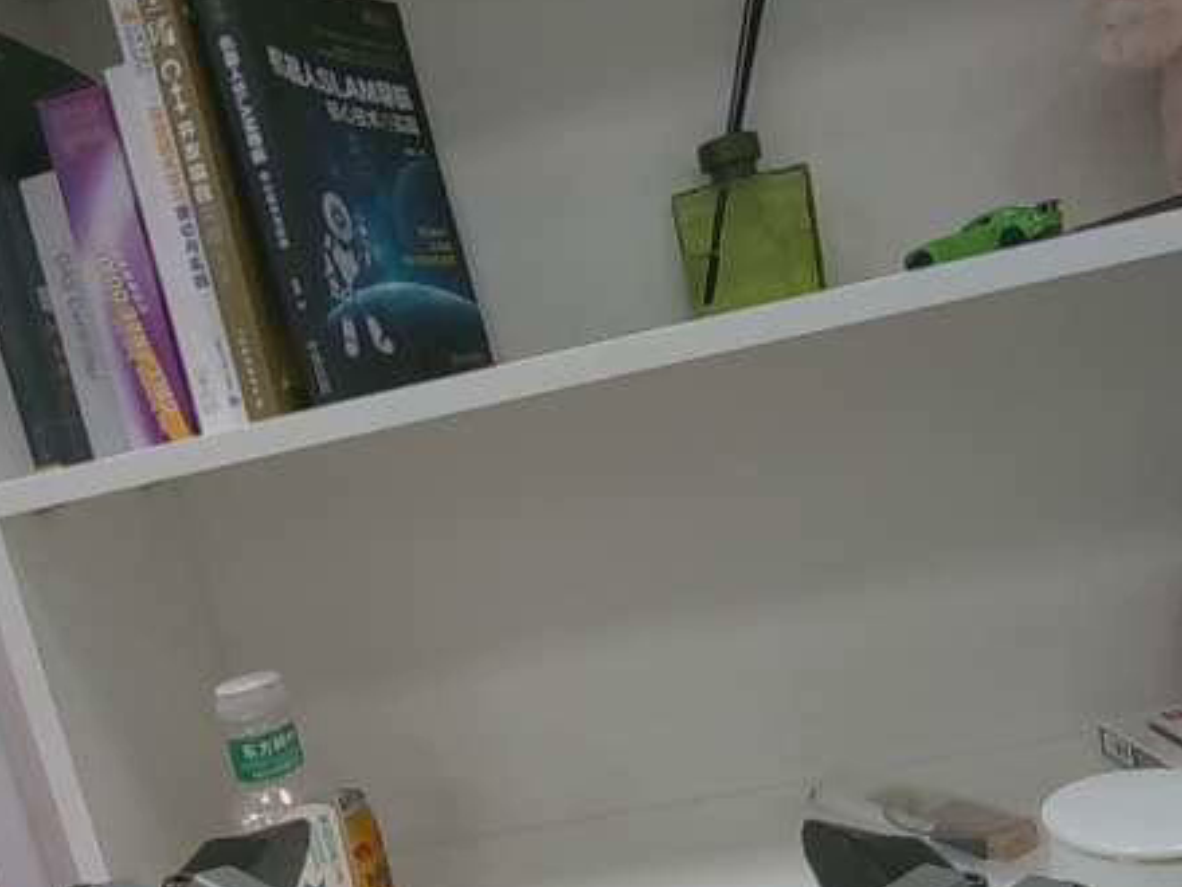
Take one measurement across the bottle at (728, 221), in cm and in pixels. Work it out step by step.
Physical size: about 8.5 cm
Endpoints: (679, 231), (813, 204)
Size in the image = sqrt((813 - 679)^2 + (231 - 204)^2) = 137 px
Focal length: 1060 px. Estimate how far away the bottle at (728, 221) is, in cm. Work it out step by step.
Distance = focal length * physical size / size in the image = 1060 * 8.5 / 137 = 65.8 cm
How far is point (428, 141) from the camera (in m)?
0.70
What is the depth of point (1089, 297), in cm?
68.6
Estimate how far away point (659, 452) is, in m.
0.75
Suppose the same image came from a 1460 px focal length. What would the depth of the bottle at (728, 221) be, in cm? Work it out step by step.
Distance = focal length * physical size / size in the image = 1460 * 8.5 / 137 = 90.6 cm
